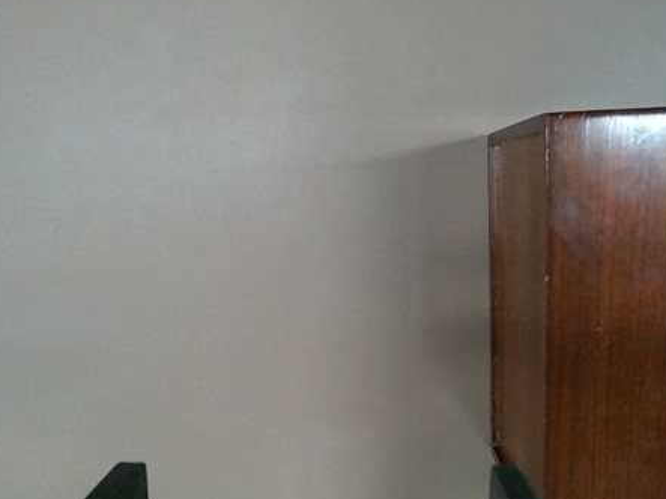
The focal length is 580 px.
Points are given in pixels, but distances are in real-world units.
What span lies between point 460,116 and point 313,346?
289 mm

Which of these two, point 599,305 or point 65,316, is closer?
point 599,305

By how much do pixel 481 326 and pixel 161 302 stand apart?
0.350 metres

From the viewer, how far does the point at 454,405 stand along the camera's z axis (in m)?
0.633

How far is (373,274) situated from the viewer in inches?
24.55

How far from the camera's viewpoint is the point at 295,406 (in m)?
0.647

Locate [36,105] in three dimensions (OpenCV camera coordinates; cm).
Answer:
(-31.2, -15.1, 63.1)

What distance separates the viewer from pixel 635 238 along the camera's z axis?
39.3 cm

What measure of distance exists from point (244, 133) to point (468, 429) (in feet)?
1.321

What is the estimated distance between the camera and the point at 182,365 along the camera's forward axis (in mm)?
651

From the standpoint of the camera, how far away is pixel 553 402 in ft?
1.348

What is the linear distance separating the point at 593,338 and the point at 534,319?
47 millimetres

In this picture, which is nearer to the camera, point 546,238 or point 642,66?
point 546,238

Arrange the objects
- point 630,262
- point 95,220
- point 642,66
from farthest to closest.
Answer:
point 95,220 > point 642,66 > point 630,262

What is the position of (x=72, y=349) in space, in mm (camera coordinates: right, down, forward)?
(-292, 113, 659)

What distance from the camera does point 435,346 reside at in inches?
24.69

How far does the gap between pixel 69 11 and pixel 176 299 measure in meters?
0.317

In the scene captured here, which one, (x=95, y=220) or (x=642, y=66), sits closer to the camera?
(x=642, y=66)

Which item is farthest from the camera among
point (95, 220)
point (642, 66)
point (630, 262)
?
point (95, 220)

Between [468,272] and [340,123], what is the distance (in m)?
0.206

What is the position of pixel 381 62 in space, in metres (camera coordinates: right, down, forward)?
(0.049, -0.190, 0.599)

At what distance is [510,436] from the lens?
53.3cm

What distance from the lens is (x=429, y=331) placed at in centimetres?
62.6
